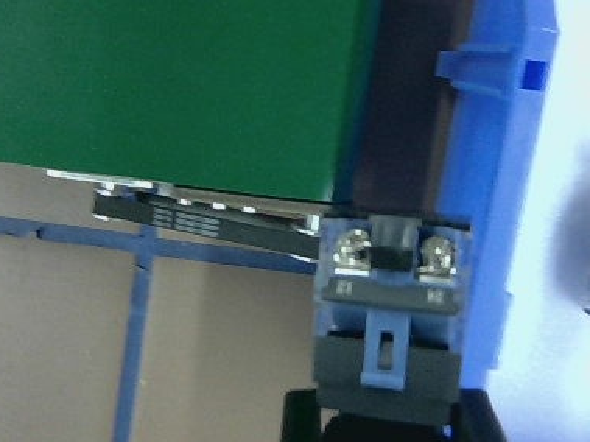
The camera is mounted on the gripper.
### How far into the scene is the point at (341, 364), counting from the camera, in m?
That's 0.154 m.

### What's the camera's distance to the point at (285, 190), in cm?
32.2 cm.

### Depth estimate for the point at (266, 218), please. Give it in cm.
It's roughly 33.7 cm from the lens.

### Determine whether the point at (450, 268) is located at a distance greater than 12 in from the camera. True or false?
False

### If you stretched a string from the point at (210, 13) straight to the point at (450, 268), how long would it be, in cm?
Somewhere around 19.3 cm.

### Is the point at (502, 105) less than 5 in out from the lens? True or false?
False

